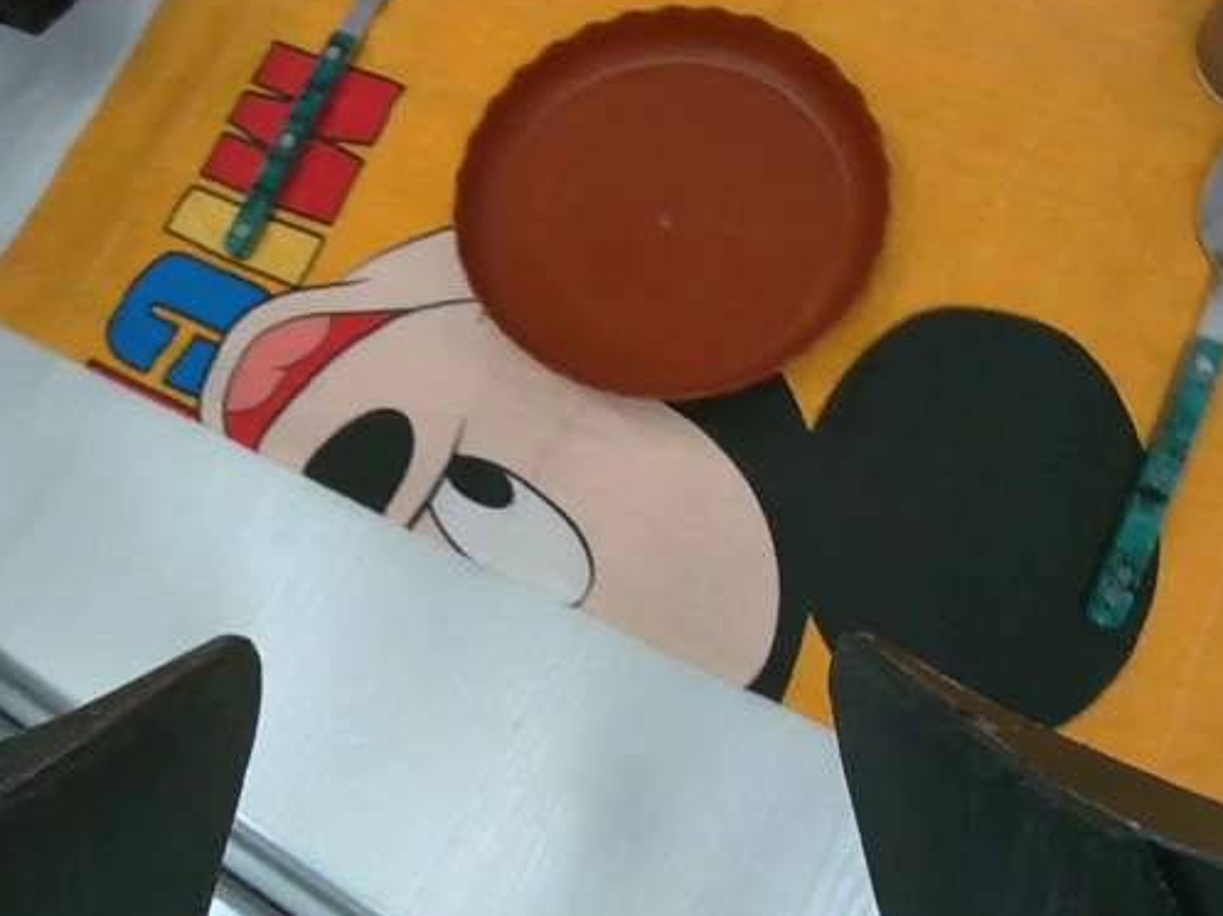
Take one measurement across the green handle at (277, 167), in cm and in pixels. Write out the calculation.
Real size ≈ 11.5 cm
Opposite edges: (234, 254), (344, 34)
Apparent size = sqrt((344 - 234)^2 + (254 - 34)^2) = 246 px
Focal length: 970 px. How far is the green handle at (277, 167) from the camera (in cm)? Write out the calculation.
Depth = focal length * real size / apparent size = 970 * 11.5 / 246 = 45.3 cm
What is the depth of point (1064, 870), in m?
0.078
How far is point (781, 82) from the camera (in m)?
0.406
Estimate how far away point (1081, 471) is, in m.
0.354
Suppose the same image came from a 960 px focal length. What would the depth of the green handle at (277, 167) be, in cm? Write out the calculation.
Depth = focal length * real size / apparent size = 960 * 11.5 / 246 = 44.9 cm
